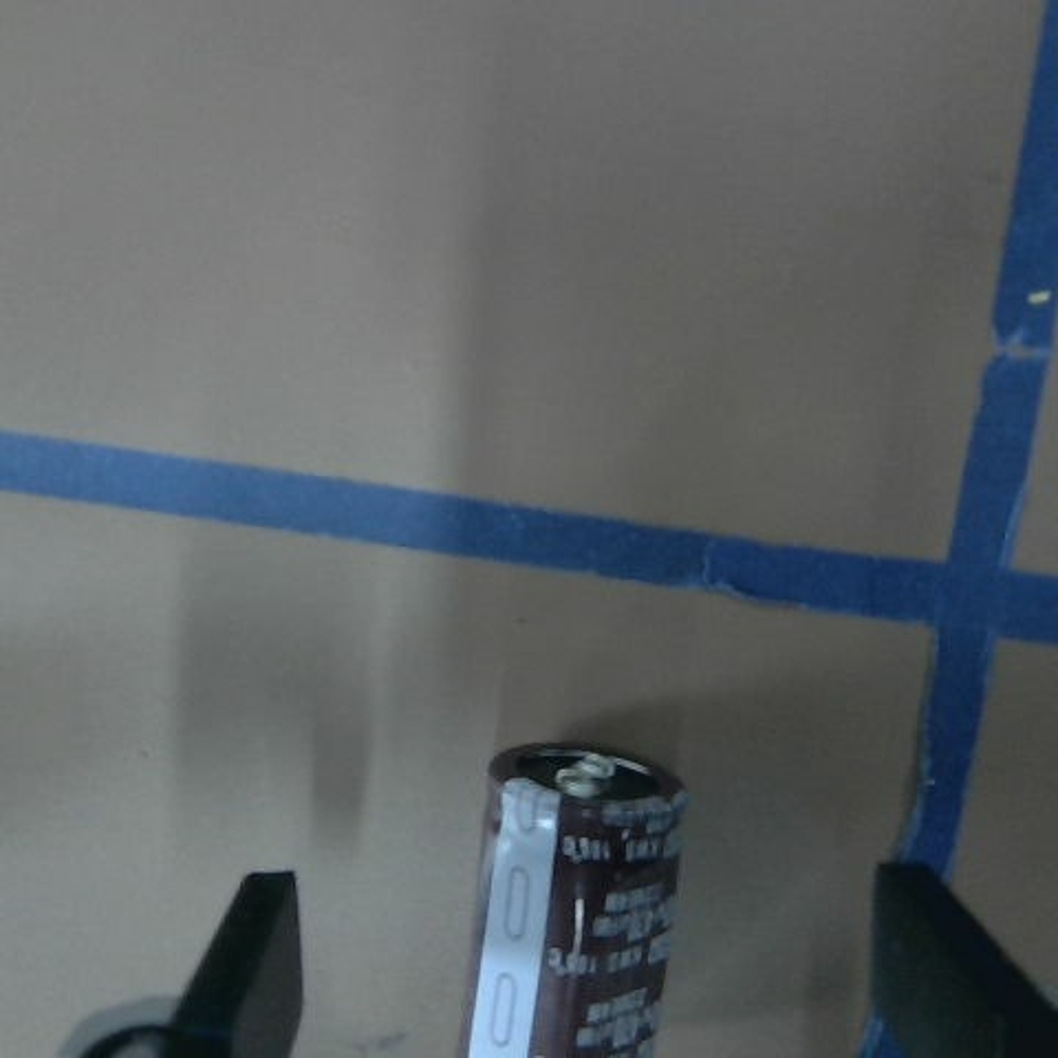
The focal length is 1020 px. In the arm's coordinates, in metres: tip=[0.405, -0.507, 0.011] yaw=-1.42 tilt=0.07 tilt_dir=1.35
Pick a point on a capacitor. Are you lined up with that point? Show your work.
Capacitor: pixel (583, 918)
Where the gripper would land: (578, 898)
Error right in the picture ≈ 0.001 m
Error up in the picture ≈ 0.006 m
Picture right, in the arm's axes = (cos(yaw), sin(yaw)) = (cos(-1.42), sin(-1.42)) = (0.150, -0.989)
Picture up, in the arm's axes = (-sin(yaw), cos(yaw)) = (0.989, 0.150)
Move = error right × picture right + error up × picture up = 0.001 × (0.150, -0.989) + 0.006 × (0.989, 0.150) = (0.006, 0.000) m
Goal = tip + move = (0.405, -0.507) + (0.006, 0.000) = (0.411, -0.507) m
Distance to move = √(0.006² + 0.000²) = 0.006 m
Lined up (within 0.02 m)? 0.006 < 0.02, so yes
